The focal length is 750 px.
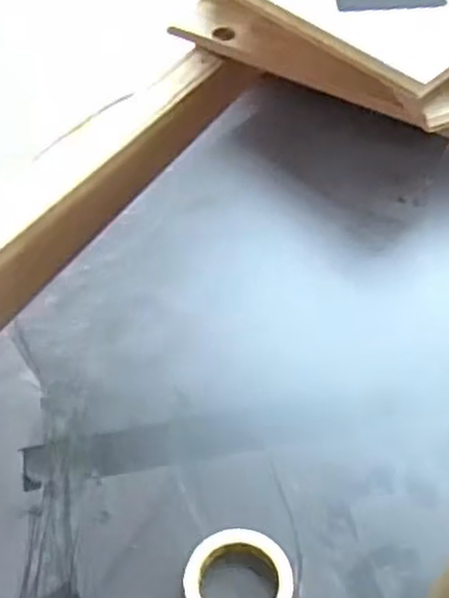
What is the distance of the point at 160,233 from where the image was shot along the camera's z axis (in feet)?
3.109

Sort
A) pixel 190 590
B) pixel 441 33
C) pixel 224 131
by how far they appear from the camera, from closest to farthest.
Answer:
pixel 190 590, pixel 441 33, pixel 224 131

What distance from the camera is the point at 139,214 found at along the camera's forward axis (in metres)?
0.956

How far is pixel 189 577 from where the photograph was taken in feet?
2.194

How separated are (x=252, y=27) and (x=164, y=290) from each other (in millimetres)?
446

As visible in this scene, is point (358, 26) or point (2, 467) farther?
point (358, 26)

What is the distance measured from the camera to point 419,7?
0.963 metres

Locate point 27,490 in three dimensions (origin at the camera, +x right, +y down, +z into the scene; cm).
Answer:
(-20.6, 20.0, 76.7)

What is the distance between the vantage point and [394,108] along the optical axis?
0.976m

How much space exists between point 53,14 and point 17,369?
1895 millimetres

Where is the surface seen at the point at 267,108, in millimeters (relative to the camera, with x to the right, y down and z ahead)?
(59, -259, 1071)

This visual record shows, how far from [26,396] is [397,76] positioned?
550mm

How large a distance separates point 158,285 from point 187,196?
4.95 inches

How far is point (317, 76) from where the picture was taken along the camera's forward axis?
1060 millimetres

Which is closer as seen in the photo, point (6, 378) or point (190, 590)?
point (190, 590)

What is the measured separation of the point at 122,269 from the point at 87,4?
1867 millimetres

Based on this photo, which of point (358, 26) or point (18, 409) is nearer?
point (18, 409)

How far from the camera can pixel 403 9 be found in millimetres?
957

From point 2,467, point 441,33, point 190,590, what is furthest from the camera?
point 441,33

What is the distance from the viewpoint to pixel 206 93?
1.103 meters

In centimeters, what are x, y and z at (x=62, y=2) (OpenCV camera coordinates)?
(-51.6, -93.5, 251.3)

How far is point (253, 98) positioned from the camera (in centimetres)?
108.1

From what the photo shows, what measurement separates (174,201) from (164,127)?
0.551ft
